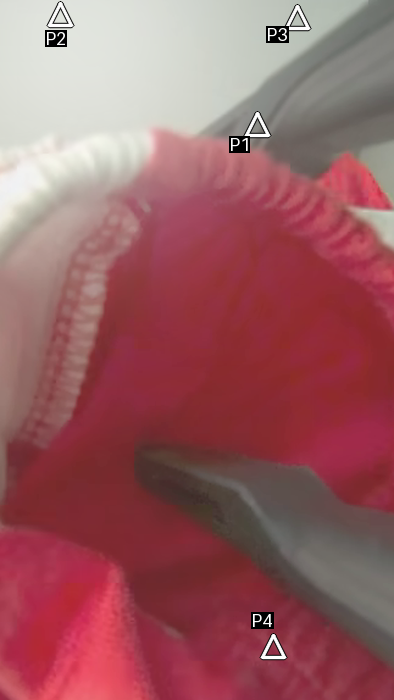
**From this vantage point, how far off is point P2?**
55.1 centimeters

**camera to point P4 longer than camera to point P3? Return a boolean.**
False

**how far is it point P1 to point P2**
56.6 centimeters

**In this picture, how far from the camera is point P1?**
8.2 centimeters

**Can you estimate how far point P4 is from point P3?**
71.7 centimeters

